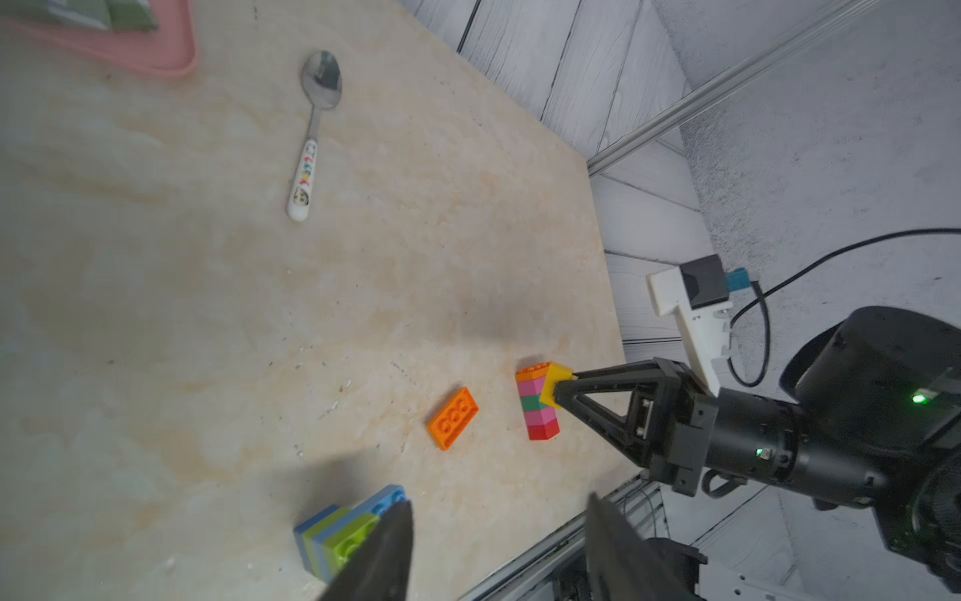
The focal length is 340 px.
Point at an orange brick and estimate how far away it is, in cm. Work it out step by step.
Pixel: (458, 411)
Opposite edges: (434, 440), (473, 398)
Span in the image = √((473 - 434)² + (440 - 398)²) = 57 px
Real span ≈ 6.3 cm
Distance = focal length × real span / span in the image = 340 × 6.3 / 57 = 37.6 cm
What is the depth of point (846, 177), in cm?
58.0
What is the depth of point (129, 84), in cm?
24.0
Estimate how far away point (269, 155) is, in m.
0.298
